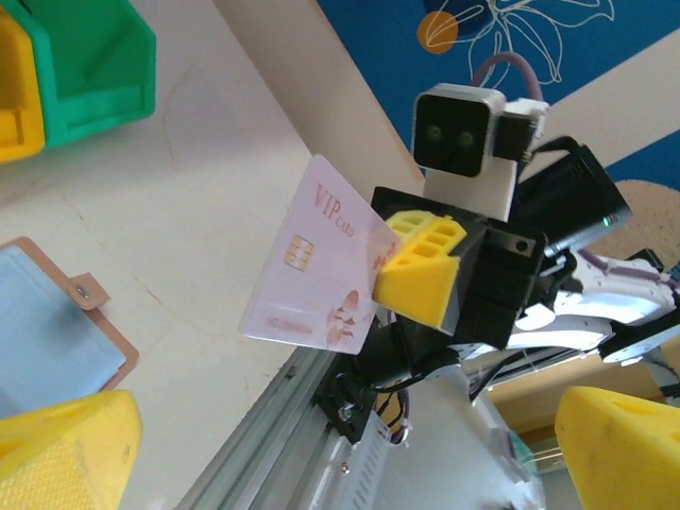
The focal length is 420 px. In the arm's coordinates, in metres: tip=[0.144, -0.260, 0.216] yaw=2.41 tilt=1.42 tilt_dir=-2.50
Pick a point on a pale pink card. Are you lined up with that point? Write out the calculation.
Pale pink card: pixel (313, 266)
Going straight down, the gripper lands: below the picture
Gap right in the picture ≈ -0.005 m
Gap up in the picture ≈ 0.049 m
Picture right, in the arm's axes = (cos(yaw), sin(yaw)) = (cos(2.41), sin(2.41)) = (-0.744, 0.668)
Picture up, in the arm's axes = (-sin(yaw), cos(yaw)) = (-0.668, -0.744)
Move = gap right * picture right + gap up * picture up = -0.005 * (-0.744, 0.668) + 0.049 * (-0.668, -0.744) = (-0.029, -0.040) m
Target = tip + move = (0.144, -0.260) + (-0.029, -0.040) = (0.115, -0.300) m
Length of the move = sqrt((-0.029)^2 + (-0.040)^2) = 0.049 m
Lined up (within 0.02 m)? 0.049 >= 0.02, so no
